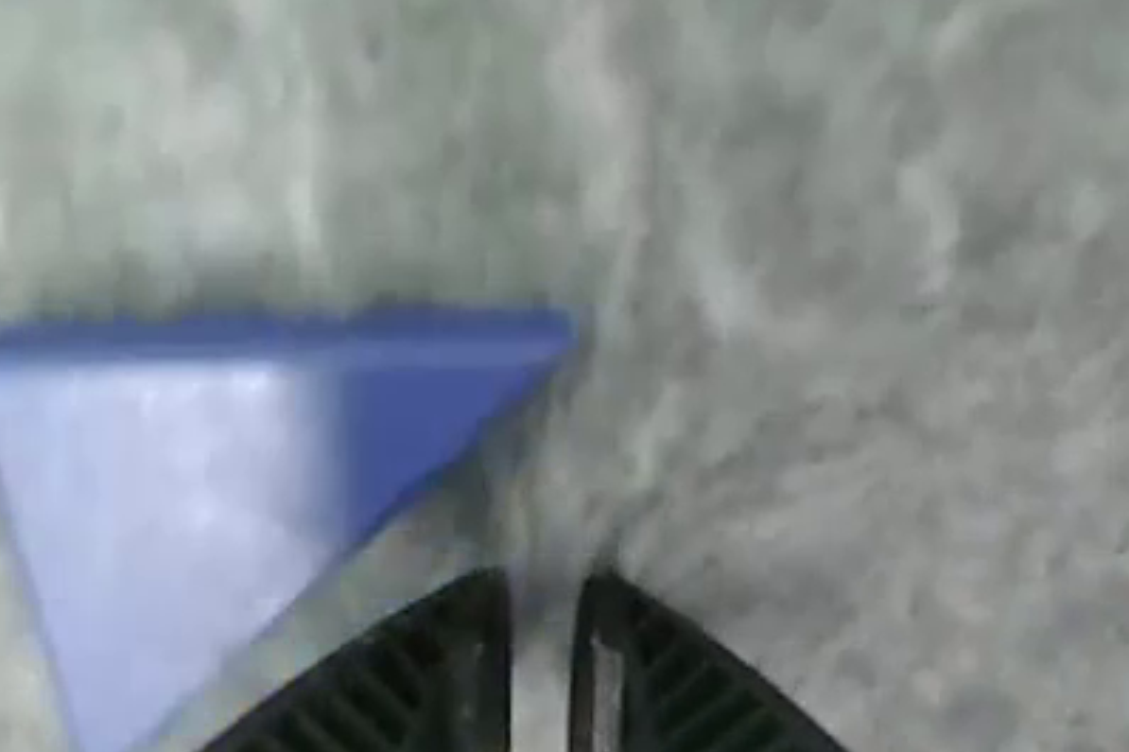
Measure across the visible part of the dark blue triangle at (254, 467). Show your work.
True span ~ 2.7 cm
Opposite edges: (118, 318), (340, 561)
Apparent span = sqrt((340 - 118)**2 + (561 - 318)**2) = 329 px
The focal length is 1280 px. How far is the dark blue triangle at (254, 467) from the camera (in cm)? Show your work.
Distance = focal length * true span / apparent span = 1280 * 2.7 / 329 = 10.5 cm
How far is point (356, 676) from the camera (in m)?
0.11
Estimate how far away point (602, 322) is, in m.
0.11
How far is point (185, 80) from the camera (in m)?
0.10
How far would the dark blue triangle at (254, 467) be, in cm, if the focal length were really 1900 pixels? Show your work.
Distance = focal length * true span / apparent span = 1900 * 2.7 / 329 = 15.6 cm
